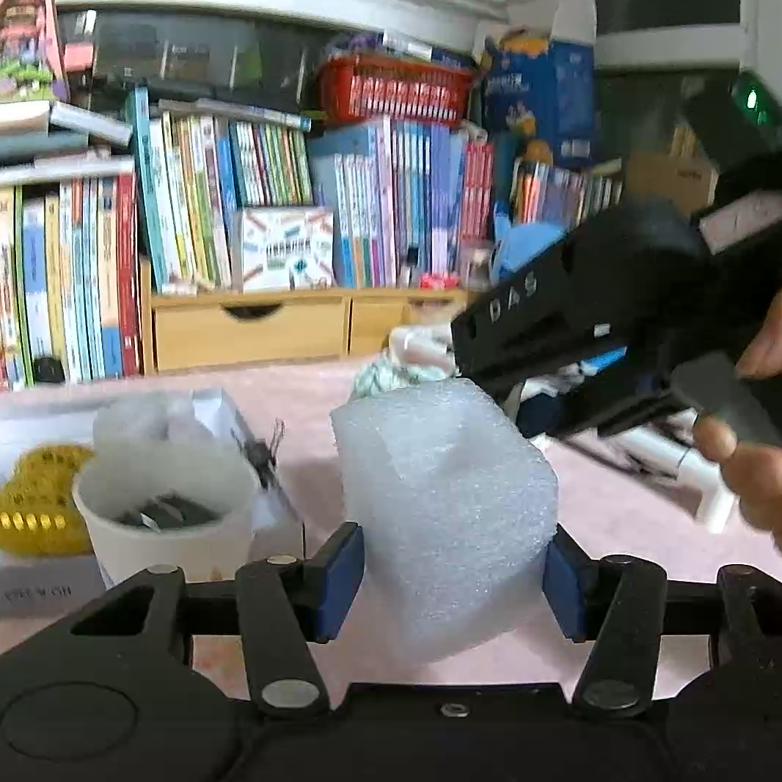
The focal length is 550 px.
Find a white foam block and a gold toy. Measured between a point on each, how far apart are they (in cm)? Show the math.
White foam block: pixel (447, 498), depth ≈ 12.2 cm
Gold toy: pixel (29, 502), depth ≈ 23.5 cm
Difference in the image plane ≈ 23.9 cm
Depth difference = 23.5 − 12.2 = 11.3 cm
Total distance = √(difference in the image plane² + depth difference²) = √(23.9² + 11.3²) = 26.4 cm
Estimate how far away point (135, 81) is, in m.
0.479
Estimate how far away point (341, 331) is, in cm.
66.7
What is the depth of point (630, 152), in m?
0.818
